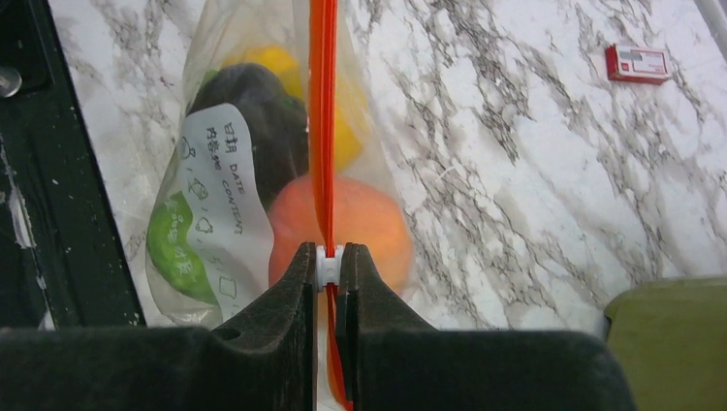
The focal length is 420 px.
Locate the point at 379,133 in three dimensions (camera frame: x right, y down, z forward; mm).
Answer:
(15, -71, 413)

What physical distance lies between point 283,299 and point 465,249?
0.339 m

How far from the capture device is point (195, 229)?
187 mm

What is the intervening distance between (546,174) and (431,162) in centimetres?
12.5

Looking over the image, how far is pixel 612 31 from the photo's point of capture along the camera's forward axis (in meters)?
0.490

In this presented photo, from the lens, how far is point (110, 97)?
0.371 m

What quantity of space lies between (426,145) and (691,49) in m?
0.368

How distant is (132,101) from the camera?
37.4 cm

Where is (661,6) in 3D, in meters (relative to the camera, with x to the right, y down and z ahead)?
(0.364, -0.243, 0.511)

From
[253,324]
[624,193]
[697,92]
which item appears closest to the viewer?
[253,324]

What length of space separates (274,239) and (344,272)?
0.063 m

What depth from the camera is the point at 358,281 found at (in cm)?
10.3

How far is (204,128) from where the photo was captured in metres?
0.175

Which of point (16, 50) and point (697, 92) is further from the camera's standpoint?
point (697, 92)

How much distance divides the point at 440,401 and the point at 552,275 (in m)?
0.435

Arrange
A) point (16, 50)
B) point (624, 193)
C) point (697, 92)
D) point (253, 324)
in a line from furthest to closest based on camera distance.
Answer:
point (697, 92), point (624, 193), point (16, 50), point (253, 324)

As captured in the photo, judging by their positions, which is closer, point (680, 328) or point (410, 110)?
point (680, 328)

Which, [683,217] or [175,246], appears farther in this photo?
[683,217]

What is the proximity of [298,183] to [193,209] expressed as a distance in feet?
0.177

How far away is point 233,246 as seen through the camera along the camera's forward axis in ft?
0.579

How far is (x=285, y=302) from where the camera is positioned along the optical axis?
0.295ft

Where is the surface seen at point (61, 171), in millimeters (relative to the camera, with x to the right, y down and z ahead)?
(-261, -30, 353)

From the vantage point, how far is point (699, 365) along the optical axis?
29.7 centimetres
